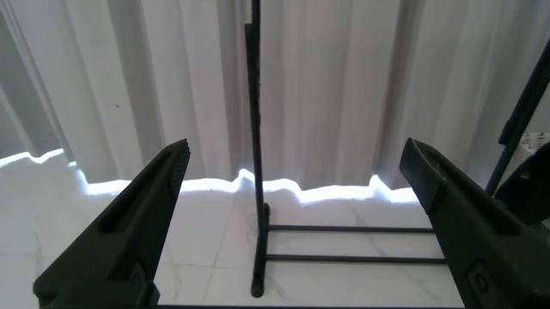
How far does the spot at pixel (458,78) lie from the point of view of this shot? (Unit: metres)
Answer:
The distance between the lens and the spot at pixel (458,78) is 1.027 metres.
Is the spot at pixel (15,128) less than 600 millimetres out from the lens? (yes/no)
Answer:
no
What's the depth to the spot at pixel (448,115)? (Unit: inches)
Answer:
From the lens, the spot at pixel (448,115) is about 43.0 inches away.
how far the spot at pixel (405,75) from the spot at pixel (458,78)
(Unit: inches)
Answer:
Going straight from the spot at pixel (405,75) to the spot at pixel (458,78) covers 7.4 inches.
